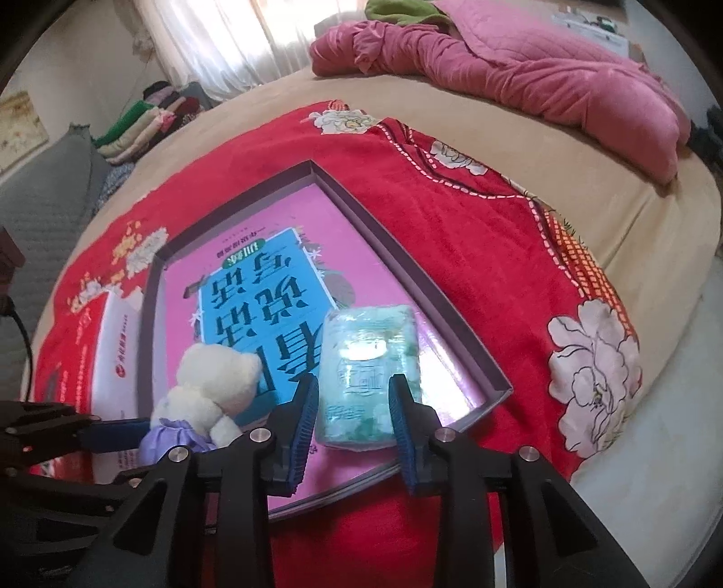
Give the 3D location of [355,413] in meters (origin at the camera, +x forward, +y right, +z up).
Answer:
(0.125, 0.000, -0.049)

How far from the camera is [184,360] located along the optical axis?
0.140 metres

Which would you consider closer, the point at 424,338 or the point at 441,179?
the point at 424,338

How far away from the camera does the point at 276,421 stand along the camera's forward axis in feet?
0.287

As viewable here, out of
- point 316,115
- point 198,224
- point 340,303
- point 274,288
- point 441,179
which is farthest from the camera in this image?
point 316,115

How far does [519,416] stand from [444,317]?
2.85 inches

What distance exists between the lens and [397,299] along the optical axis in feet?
0.618

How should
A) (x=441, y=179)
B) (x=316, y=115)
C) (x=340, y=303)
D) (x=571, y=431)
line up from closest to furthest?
1. (x=571, y=431)
2. (x=340, y=303)
3. (x=441, y=179)
4. (x=316, y=115)

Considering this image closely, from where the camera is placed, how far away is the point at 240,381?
0.448ft

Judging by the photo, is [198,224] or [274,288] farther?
[198,224]

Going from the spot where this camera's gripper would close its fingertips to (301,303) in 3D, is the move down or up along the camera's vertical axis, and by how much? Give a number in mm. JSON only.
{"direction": "up", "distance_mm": 41}

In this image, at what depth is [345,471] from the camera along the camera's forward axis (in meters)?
0.134

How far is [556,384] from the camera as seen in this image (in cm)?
12.5

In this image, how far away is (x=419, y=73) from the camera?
0.556 metres

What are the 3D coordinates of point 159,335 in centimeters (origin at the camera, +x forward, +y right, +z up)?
(22.3, -19.2, -2.5)

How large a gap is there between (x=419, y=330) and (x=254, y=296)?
13.6cm

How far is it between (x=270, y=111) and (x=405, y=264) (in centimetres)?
76.2

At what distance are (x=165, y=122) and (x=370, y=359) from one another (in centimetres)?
200.0

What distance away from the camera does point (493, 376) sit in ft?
0.404

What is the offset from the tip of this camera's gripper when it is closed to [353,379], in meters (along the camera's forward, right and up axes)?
(0.004, -0.002, 0.002)

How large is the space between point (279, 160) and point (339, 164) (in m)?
0.106

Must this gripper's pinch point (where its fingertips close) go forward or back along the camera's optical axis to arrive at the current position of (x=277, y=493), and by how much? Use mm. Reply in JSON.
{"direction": "back", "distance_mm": 63}

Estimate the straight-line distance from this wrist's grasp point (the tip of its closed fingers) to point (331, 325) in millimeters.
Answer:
40

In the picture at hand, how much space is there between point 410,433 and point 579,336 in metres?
0.136

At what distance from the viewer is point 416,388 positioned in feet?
0.414

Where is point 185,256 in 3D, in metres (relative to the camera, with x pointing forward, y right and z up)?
(0.284, -0.204, 0.063)

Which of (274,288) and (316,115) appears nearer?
(274,288)
